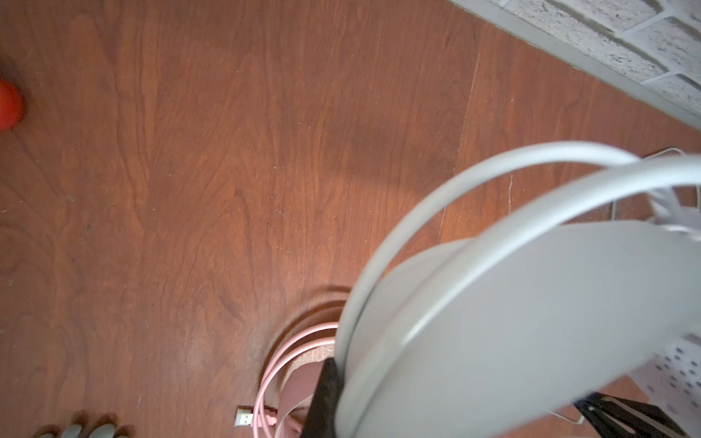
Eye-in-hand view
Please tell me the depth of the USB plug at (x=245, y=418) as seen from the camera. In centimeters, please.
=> 28.4 cm.
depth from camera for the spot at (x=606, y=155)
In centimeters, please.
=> 7.0 cm.
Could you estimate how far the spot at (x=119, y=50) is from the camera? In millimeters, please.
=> 215 mm.
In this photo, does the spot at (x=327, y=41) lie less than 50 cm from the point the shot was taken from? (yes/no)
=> Yes.
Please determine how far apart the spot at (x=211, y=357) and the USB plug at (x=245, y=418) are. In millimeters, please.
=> 81 mm.
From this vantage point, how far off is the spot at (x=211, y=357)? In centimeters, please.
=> 26.9 cm.
